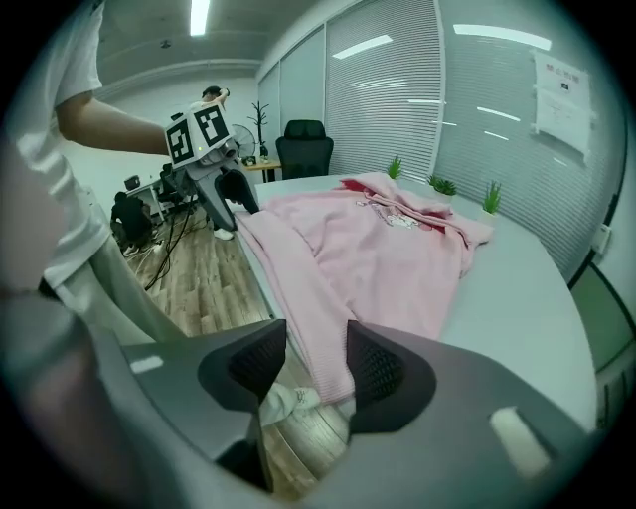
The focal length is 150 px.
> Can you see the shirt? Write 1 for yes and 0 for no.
1
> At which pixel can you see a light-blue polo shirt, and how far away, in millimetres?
I'd need a view that shows the light-blue polo shirt, and this one doesn't.
